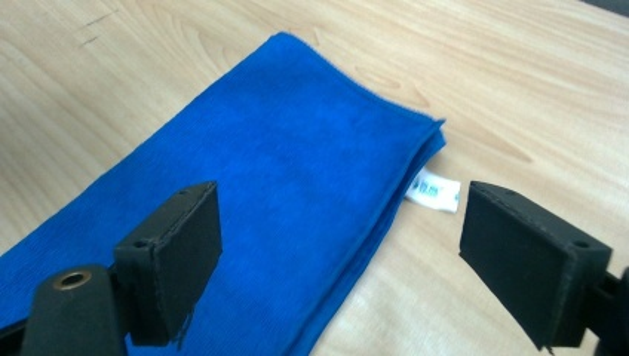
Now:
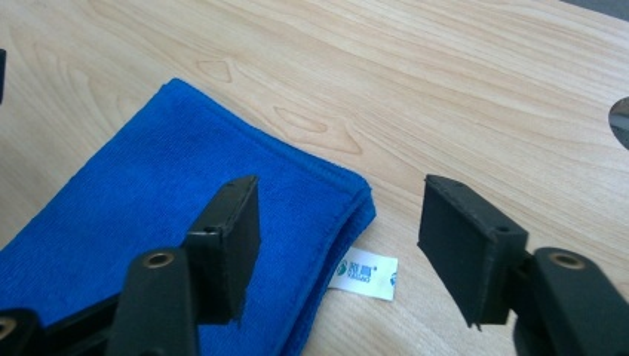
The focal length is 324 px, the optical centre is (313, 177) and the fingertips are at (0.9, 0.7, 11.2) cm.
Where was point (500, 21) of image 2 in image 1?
[546, 19]
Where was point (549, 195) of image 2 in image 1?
[588, 150]
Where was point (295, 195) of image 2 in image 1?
[377, 128]
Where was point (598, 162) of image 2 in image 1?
out of view
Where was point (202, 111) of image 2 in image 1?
[305, 57]
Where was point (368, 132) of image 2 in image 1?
[434, 92]
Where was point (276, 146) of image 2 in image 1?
[363, 91]
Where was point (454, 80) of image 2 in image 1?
[507, 60]
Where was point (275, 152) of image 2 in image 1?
[361, 95]
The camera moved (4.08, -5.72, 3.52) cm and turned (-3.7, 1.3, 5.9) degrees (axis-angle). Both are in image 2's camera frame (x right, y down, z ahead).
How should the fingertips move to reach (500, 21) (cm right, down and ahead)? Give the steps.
In image 1: (546, 19)
Lens distortion: small
Corrected for the turn = (546, 19) rotated by (3.7, -1.3, -5.9) degrees = (525, -29)
Shift in y = -29 - 21 = -50 px
Pixels from centre = -29 - 177 = -206 px
Depth = (focal length · move down - pixels from centre · move ahead) / shift = (324 · (-5.72) - (-206) · 3.52) / (-50) = (-1853.28 - (-725.12)) / (-50) = -1128.16 / (-50) = 22.6 cm
Right of the camera ≈ 13.2 cm
Down from the camera ≈ -11.0 cm
Offset = (right, down, depth) - fingertips = (13.2, -11.0, 22.6) - (0.9, 0.7, 11.2) = (12.3, -11.7, 11.4) cm
Would the fingertips close on that exact spot? no
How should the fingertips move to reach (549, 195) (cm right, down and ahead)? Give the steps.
In image 1: (588, 150)
Lens distortion: small
Corrected for the turn = (588, 150) rotated by (3.7, -1.3, -5.9) degrees = (573, 102)
Shift in y = 102 - 195 = -93 px
Pixels from centre = 102 - 177 = -75 px
Depth = (focal length · move down - pixels from centre · move ahead) / shift = (324 · (-5.72) - (-75) · 3.52) / (-93) = (-1853.28 - (-264)) / (-93) = -1589.28 / (-93) = 17.1 cm
Right of the camera ≈ 12.6 cm
Down from the camera ≈ 0.9 cm
Offset = (right, down, depth) - fingertips = (12.6, 0.9, 17.1) - (0.9, 0.7, 11.2) = (11.7, 0.2, 5.9) cm
Would the fingertips close on that exact spot? no
